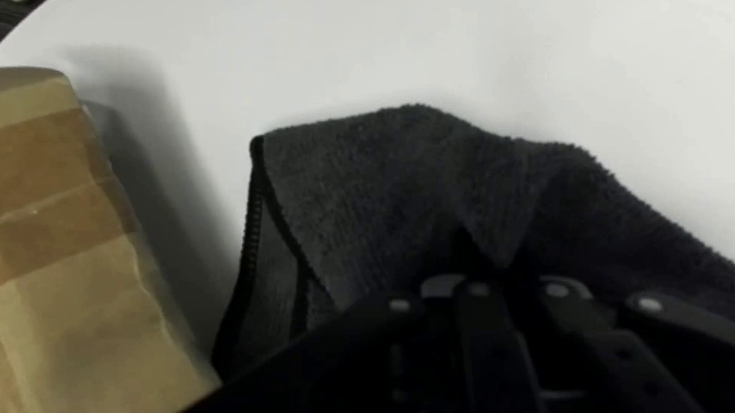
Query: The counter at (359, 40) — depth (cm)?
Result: 19.5 cm
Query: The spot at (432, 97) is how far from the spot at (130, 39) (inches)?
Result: 5.0 in
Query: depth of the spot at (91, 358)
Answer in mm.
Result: 154 mm
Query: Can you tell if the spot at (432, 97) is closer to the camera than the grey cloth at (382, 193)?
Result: no
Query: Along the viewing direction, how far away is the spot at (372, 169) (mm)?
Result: 162 mm
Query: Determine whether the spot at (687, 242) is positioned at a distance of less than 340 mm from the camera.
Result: yes
